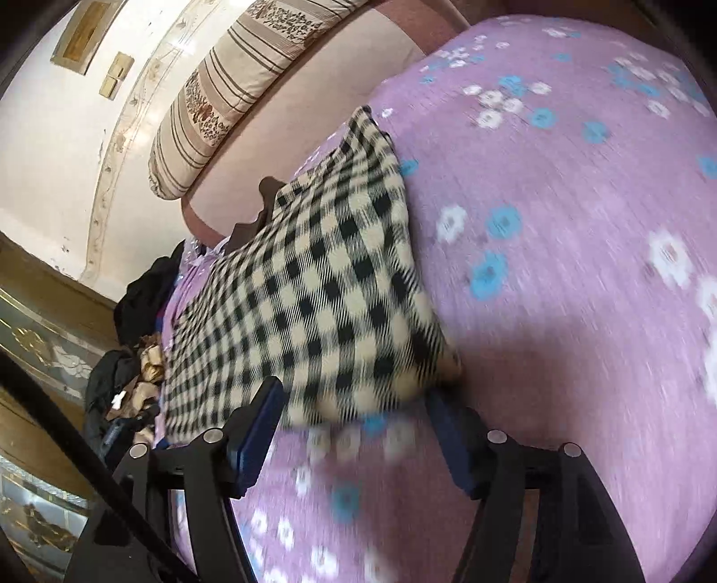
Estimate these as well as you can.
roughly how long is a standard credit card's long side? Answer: about 8.6 cm
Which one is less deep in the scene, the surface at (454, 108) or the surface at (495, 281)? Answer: The surface at (495, 281)
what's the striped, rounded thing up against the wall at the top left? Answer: a striped cushion or bolster
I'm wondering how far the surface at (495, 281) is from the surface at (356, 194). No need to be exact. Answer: 11 centimetres
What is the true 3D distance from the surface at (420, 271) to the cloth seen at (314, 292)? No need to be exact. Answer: 7 centimetres
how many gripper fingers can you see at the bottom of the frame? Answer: There are two gripper fingers.
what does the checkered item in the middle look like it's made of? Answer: woven fabric
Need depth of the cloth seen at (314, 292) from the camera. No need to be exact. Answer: 18 centimetres
